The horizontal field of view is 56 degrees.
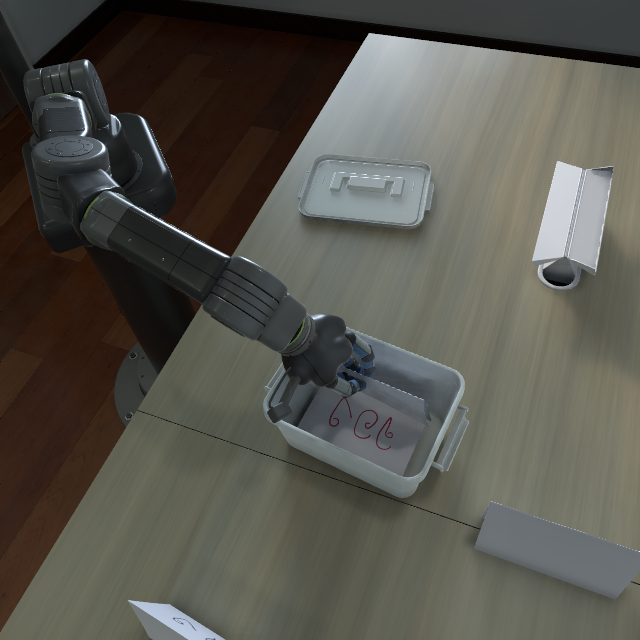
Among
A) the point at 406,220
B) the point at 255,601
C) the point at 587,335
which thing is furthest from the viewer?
the point at 406,220

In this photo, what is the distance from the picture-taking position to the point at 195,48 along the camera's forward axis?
308.0 centimetres

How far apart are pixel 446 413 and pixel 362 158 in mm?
643

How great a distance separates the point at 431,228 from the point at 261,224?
1.126ft

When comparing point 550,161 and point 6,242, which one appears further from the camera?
point 6,242

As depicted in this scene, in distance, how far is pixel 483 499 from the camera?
0.879m

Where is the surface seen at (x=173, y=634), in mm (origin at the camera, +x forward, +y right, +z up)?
(710, -171, -367)

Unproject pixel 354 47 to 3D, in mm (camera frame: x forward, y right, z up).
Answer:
(2970, 169, 1332)

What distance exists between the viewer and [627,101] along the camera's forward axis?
138.4 centimetres

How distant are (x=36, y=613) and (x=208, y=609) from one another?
0.240 metres

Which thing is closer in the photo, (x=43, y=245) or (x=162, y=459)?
(x=162, y=459)

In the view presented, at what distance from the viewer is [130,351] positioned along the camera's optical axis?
194.9cm

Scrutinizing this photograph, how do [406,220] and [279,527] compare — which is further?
[406,220]

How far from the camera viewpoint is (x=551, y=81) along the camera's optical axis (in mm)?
1450

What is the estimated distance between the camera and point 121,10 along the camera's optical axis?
3.364m

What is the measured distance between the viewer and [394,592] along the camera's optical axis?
816mm

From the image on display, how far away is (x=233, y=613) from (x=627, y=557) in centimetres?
50.3

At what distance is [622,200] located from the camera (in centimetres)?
120.4

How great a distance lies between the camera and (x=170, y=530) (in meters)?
0.889

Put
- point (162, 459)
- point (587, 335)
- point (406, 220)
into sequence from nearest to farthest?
point (162, 459) → point (587, 335) → point (406, 220)

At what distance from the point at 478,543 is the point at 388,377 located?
0.892ft

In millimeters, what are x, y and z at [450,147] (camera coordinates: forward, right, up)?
(1338, 287, 380)

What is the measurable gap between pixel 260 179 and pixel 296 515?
1797mm
